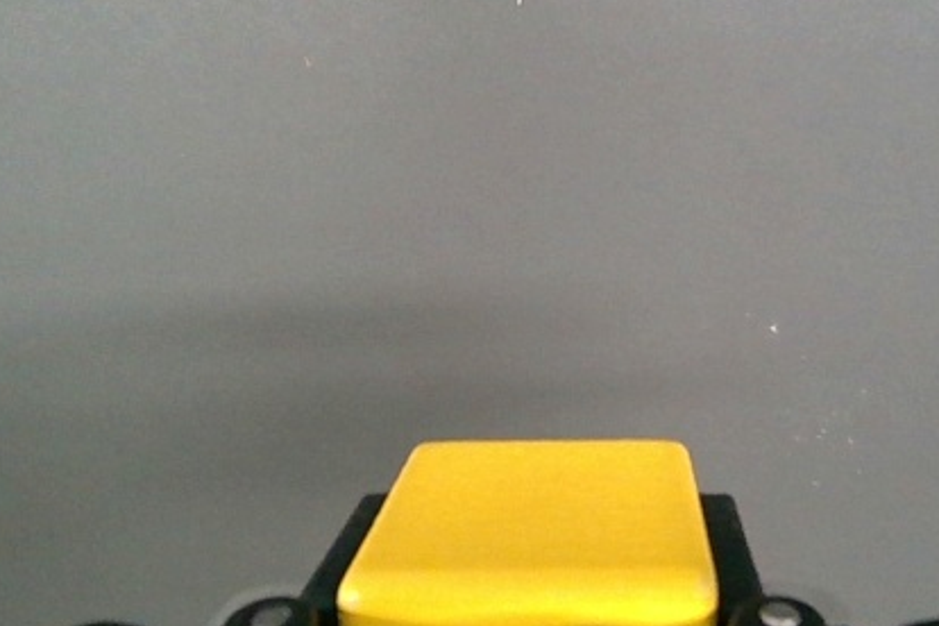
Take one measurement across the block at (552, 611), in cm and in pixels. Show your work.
Real size ≈ 4.9 cm
Endpoints: (339, 611), (717, 611)
Size in pixels = 717 - 339 = 378 px
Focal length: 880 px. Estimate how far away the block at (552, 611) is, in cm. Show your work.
Depth = focal length * real size / size in pixels = 880 * 4.9 / 378 = 11.4 cm
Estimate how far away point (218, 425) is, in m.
0.53
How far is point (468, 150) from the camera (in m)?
0.49
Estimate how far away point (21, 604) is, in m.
0.55
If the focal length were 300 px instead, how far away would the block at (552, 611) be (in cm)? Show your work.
Depth = focal length * real size / size in pixels = 300 * 4.9 / 378 = 3.9 cm
